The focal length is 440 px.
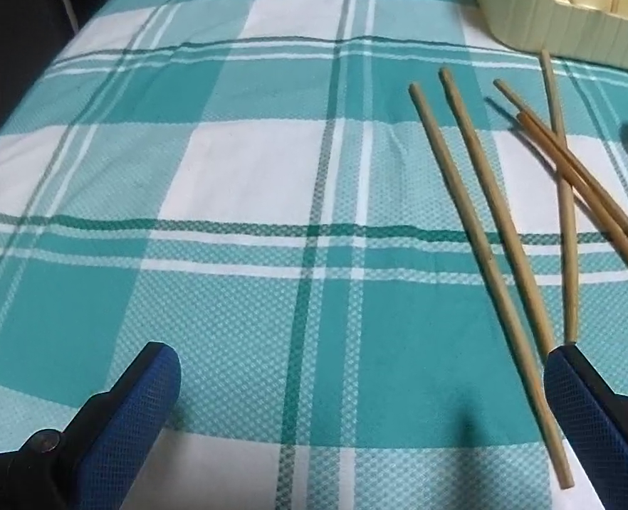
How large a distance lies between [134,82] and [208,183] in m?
0.13

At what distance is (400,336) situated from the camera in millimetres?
169

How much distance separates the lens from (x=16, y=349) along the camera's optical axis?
0.567ft

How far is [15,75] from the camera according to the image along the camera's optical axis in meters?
0.82

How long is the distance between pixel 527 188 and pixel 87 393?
0.23 metres

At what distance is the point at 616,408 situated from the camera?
7.3cm

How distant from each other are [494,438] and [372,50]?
0.26 metres

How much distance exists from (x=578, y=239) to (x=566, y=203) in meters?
0.02

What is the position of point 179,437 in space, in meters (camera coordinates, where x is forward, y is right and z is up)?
(0.152, -0.052, -0.069)

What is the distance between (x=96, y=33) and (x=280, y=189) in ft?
0.94

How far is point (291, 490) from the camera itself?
139 mm

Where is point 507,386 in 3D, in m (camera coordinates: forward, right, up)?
(0.153, 0.073, -0.052)

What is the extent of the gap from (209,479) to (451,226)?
0.494 feet

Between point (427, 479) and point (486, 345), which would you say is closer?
point (427, 479)

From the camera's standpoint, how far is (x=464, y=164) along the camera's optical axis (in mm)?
219

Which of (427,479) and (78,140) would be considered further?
(78,140)

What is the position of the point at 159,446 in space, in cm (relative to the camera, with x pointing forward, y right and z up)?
(15.0, -6.0, -7.3)

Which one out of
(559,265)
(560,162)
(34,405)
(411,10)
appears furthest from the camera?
(411,10)

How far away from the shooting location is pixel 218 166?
229 millimetres

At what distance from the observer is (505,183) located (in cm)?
21.1

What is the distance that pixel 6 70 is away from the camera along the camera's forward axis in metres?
0.81

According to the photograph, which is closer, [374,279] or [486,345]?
[486,345]

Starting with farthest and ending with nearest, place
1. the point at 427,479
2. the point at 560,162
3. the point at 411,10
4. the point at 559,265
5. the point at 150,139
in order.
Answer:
the point at 411,10, the point at 150,139, the point at 560,162, the point at 559,265, the point at 427,479
